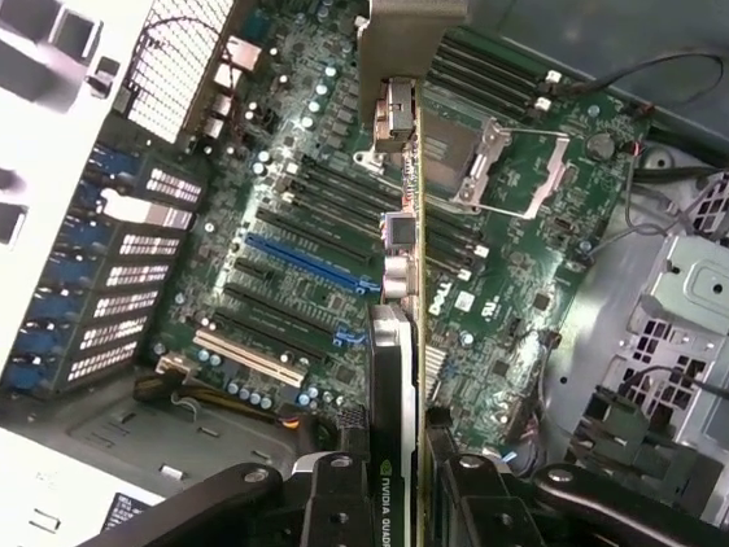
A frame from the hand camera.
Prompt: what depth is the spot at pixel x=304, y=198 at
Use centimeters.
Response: 38.0

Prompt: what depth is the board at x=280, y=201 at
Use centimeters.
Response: 38.3

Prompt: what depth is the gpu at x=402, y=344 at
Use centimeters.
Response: 13.7

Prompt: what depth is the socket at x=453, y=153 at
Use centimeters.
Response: 37.8

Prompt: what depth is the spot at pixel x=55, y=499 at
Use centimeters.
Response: 24.5

